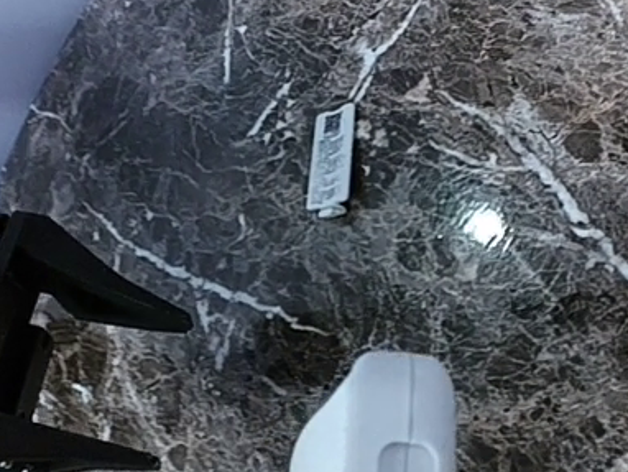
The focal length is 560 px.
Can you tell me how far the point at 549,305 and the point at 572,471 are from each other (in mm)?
61

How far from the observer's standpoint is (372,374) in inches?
2.73

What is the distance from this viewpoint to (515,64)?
0.740ft

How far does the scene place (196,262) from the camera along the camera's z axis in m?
0.324

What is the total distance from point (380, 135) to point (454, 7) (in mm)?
75

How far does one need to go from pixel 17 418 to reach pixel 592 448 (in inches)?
8.25

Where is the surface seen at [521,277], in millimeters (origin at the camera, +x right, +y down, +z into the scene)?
(78, 16, 201)

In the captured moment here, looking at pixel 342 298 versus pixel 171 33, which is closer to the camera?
pixel 342 298

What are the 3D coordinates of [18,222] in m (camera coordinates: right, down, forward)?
(-0.125, -0.005, 0.216)

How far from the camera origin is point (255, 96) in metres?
0.330

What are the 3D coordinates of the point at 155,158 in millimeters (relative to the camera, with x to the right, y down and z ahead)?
(-112, -54, 384)

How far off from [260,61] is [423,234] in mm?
170

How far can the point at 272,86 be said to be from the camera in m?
0.323

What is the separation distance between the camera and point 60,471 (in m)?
0.209

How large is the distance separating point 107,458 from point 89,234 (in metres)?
0.255

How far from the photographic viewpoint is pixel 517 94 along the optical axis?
22.2 cm

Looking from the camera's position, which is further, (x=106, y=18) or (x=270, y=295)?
(x=106, y=18)

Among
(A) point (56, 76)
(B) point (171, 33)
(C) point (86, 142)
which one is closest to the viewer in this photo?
(B) point (171, 33)

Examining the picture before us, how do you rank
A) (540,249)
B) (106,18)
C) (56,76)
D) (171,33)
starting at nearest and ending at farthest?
(540,249) → (171,33) → (106,18) → (56,76)

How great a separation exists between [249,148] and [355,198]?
0.088m

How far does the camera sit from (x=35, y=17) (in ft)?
1.932

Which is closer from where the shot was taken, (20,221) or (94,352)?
(20,221)

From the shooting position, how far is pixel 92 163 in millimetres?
449
